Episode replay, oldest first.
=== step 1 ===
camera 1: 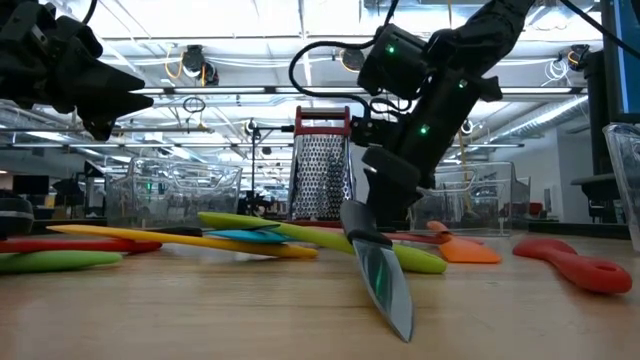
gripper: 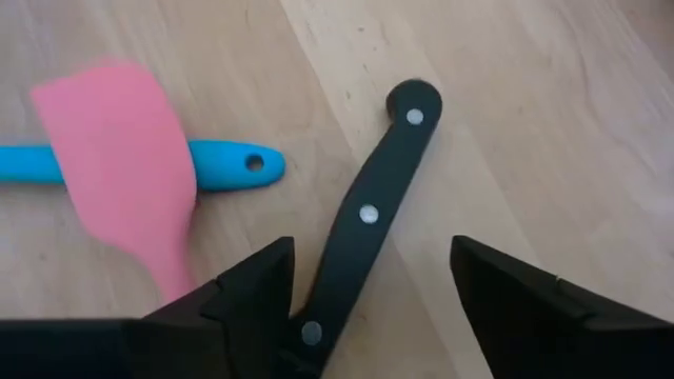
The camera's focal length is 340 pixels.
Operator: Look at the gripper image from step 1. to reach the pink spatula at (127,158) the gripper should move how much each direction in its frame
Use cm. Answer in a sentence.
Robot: Move 7.8 cm to the left, 2.7 cm up and 0.8 cm forward.
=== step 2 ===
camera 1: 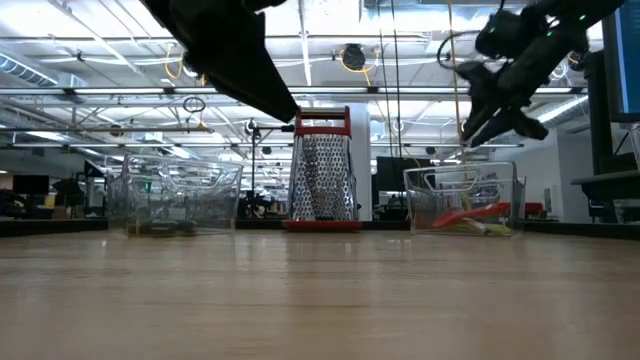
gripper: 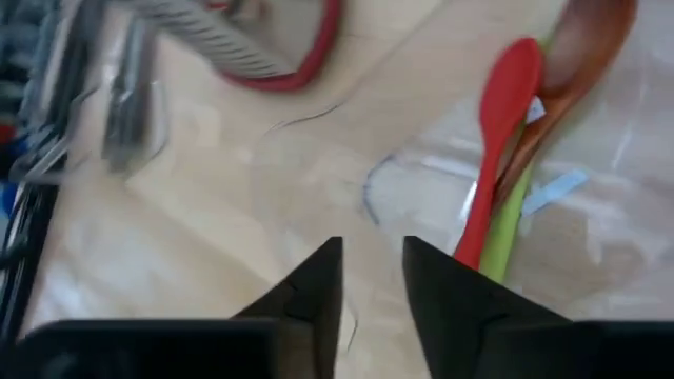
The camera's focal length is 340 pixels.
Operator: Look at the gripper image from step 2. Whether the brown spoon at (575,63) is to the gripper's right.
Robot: Yep
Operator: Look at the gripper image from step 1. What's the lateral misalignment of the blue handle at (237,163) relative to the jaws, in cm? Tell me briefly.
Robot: Estimate: 4.6 cm to the left.
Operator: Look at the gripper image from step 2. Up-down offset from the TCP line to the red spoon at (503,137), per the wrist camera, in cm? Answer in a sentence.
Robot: Moving 1.5 cm up aligns it.
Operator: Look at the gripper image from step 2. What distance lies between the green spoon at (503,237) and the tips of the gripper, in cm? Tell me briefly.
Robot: About 14.1 cm from the green spoon at (503,237).
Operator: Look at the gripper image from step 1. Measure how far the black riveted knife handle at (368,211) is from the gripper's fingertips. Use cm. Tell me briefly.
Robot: Looks like 1.2 cm.
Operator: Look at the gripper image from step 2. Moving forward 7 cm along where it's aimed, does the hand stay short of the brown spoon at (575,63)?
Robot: Yep
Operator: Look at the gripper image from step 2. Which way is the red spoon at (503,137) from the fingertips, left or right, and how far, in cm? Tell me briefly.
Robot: Close to 8.7 cm to the right.
